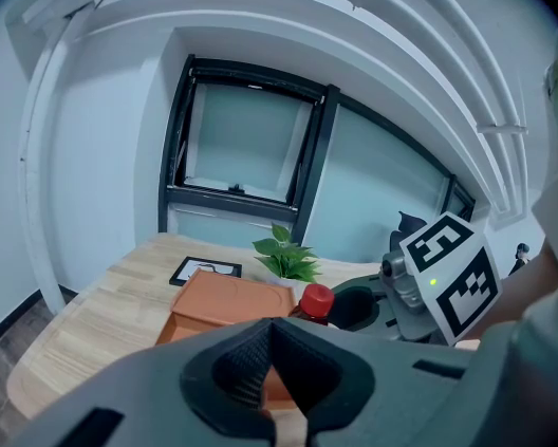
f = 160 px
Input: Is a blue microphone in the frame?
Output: No
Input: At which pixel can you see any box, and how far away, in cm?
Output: [226, 299], 29.4 cm
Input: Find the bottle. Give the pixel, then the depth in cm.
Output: [314, 301], 13.7 cm
